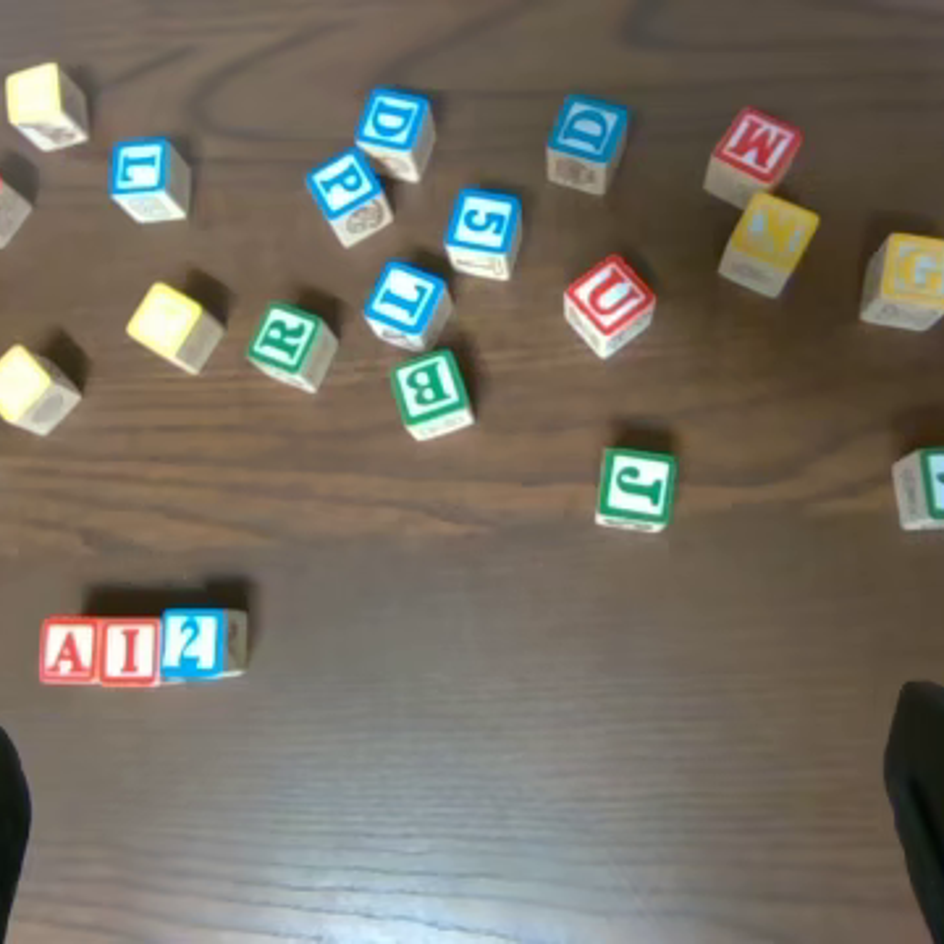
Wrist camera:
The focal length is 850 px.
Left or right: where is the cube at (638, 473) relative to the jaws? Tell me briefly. The answer is right.
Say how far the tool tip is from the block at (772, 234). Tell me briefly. It measures 0.348 metres.
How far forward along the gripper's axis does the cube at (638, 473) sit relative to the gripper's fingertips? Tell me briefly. Approx. 0.261 metres.
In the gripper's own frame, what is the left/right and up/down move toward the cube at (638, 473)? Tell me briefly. Move the gripper 0.088 metres right and 0.083 metres down.
